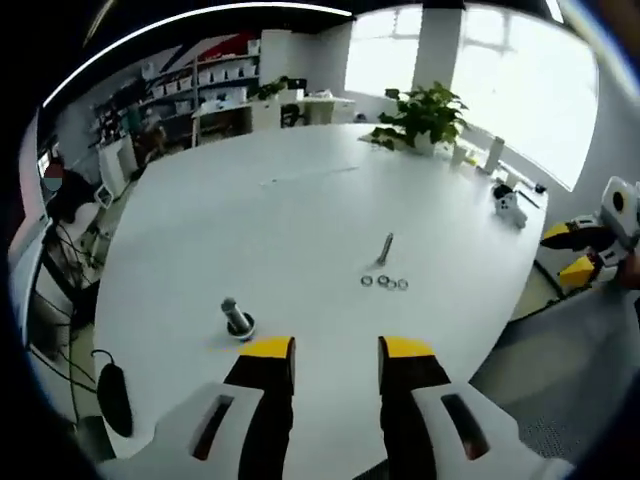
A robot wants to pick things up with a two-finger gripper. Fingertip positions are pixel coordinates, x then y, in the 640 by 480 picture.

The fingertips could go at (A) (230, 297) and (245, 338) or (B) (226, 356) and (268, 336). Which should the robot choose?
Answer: A

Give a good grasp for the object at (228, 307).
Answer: [[222, 328], [250, 310]]

